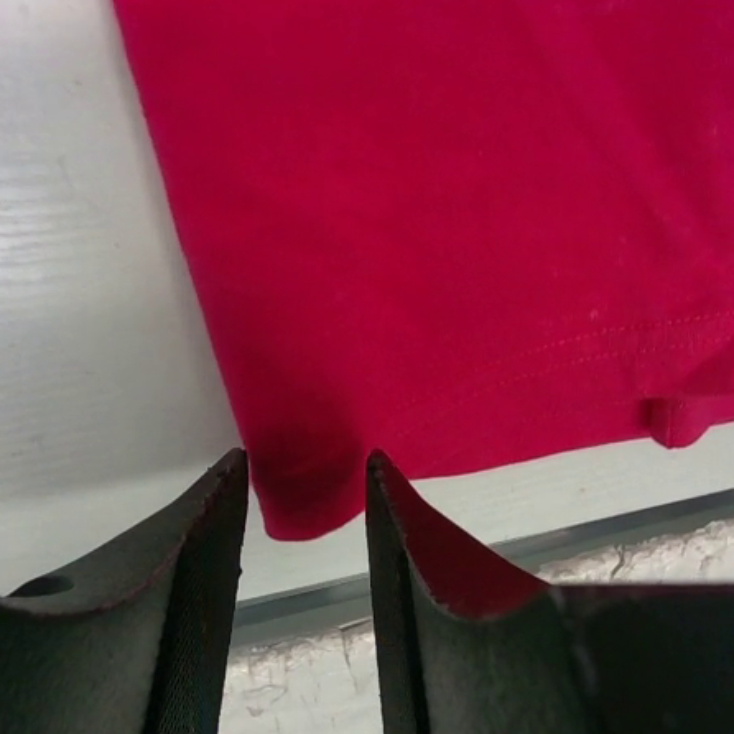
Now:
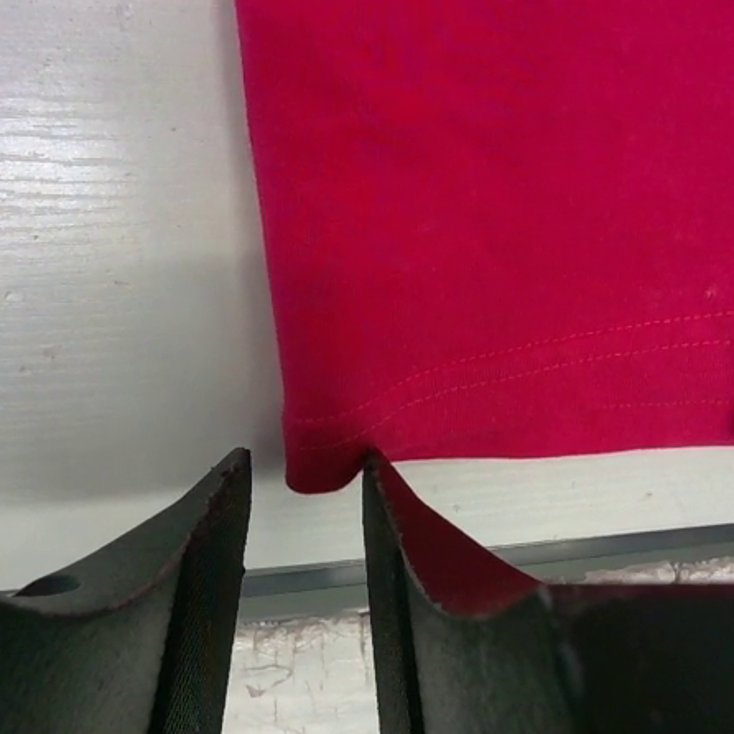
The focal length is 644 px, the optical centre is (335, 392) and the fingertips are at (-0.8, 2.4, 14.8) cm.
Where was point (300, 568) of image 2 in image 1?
[283, 594]
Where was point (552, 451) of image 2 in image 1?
[484, 465]
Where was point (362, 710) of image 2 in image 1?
[357, 717]
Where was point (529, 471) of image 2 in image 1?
[469, 484]
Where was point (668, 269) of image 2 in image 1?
[554, 301]
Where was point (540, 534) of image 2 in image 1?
[493, 535]
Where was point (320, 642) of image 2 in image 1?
[308, 659]
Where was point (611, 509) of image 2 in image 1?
[552, 506]
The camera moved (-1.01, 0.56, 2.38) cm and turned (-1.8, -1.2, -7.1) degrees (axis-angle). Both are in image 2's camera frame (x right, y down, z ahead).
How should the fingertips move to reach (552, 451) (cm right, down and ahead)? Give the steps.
Match in image 1: (484, 465)
Lens distortion: small
With the camera's turn undone = (484, 465) rotated by (1.8, 1.2, 7.1) degrees = (489, 464)
Disparity in x = 489 - 552 = -63 px
Pixels from centre = 489 - 335 = 154 px
Depth = (focal length * move right - pixels from centre * move ahead) / disparity = (644 * (-1.01) - 154 * 2.38) / (-63) = (-650.44 - 366.52) / (-63) = -1016.96 / (-63) = 16.1 cm
Right of the camera = (x - centre x) * depth / focal length = (552 - 335) * 16.1 / 644 = 5.4 cm
Down from the camera = (y - centre y) * depth / focal length = (451 - 392) * 16.1 / 644 = 1.5 cm
Offset = (right, down, depth) - fingertips = (5.4, 1.5, 16.1) - (-0.8, 2.4, 14.8) = (6.2, -0.9, 1.3) cm
Would closing now pinch that exact spot? no
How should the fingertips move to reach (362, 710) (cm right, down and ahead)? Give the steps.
Match in image 1: (357, 717)
Lens distortion: small
With the camera's turn undone = (357, 717) rotated by (1.8, 1.2, 7.1) degrees = (332, 693)
Disparity in x = 332 - 362 = -30 px
Pixels from centre = 332 - 335 = -3 px
Depth = (focal length * move right - pixels from centre * move ahead) / disparity = (644 * (-1.01) - (-3) * 2.38) / (-30) = (-650.44 - (-7.14)) / (-30) = -643.3 / (-30) = 21.4 cm
Right of the camera = (x - centre x) * depth / focal length = (362 - 335) * 21.4 / 644 = 0.9 cm
Down from the camera = (y - centre y) * depth / focal length = (710 - 392) * 21.4 / 644 = 10.6 cm
Offset = (right, down, depth) - fingertips = (0.9, 10.6, 21.4) - (-0.8, 2.4, 14.8) = (1.7, 8.2, 6.6) cm
Would closing now pinch that exact spot? no
